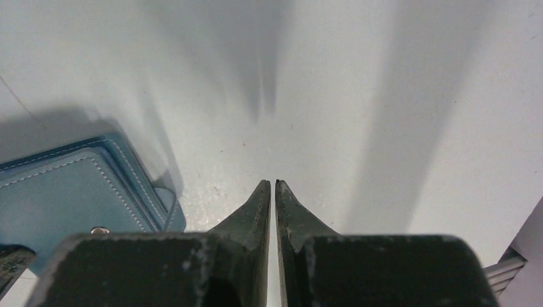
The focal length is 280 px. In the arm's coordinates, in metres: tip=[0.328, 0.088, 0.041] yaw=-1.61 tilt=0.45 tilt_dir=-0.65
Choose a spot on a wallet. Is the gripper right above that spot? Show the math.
Wallet: at (76, 188)
Going straight down, the gripper lands at: (259, 158)
Offset right in the image ≈ -0.099 m
Offset up in the image ≈ 0.005 m (as if seen from straight overhead; perspective puts the point's pixel below the landing spot)
Image right, in the arm's axes = (cos(yaw), sin(yaw)) = (cos(-1.61), sin(-1.61)) = (-0.039, -0.999)
Image up, in the arm's axes = (-sin(yaw), cos(yaw)) = (0.999, -0.039)
Move = offset right × image right + offset up × image up = -0.099 × (-0.039, -0.999) + 0.005 × (0.999, -0.039) = (0.009, 0.099) m
Goal = tip + move = (0.328, 0.088) + (0.009, 0.099) = (0.337, 0.187) m
Distance to move = √(0.009² + 0.099²) = 0.099 m
Lined up (within 0.02 m)? 0.099 ≥ 0.02, so no
